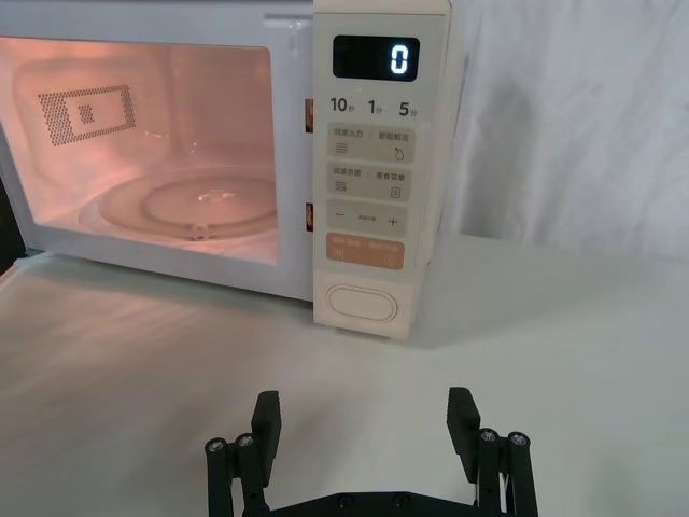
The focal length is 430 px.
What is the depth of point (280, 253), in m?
0.343
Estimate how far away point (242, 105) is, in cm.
60.9
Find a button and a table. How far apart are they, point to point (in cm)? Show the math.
Button: pixel (363, 305), depth ≈ 34.0 cm
Table: pixel (538, 357), depth ≈ 35.3 cm
Difference across the image ≈ 15.4 cm
Depth difference = 35.3 - 34.0 = 1.3 cm
Total distance = √(difference across the image² + depth difference²) = √(15.4² + 1.3²) = 15.5 cm
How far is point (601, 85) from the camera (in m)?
0.522
